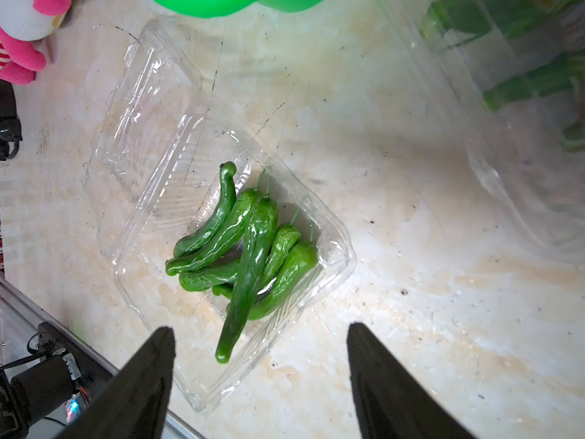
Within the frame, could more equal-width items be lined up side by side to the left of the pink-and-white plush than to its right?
no
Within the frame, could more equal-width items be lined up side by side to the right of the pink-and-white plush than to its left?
yes
